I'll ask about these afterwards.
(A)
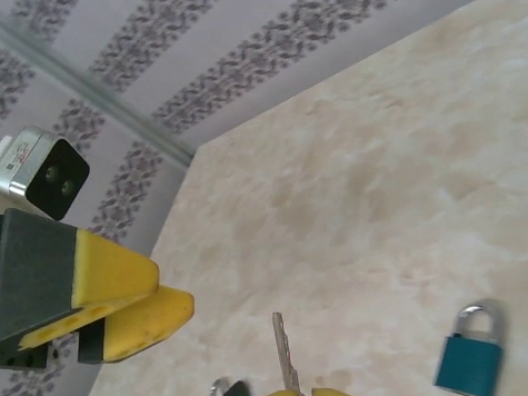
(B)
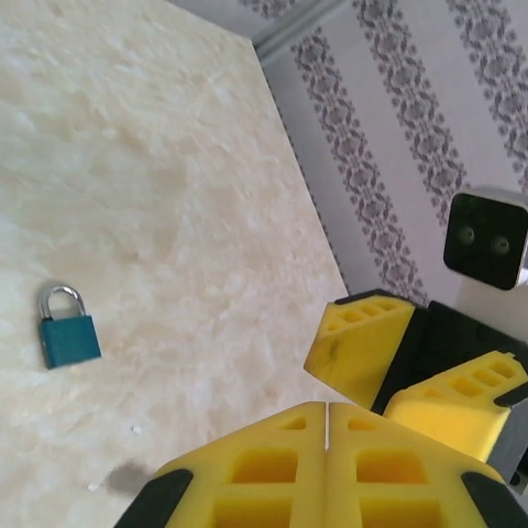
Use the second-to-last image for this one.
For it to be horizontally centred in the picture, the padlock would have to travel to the left.
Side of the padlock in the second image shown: left.
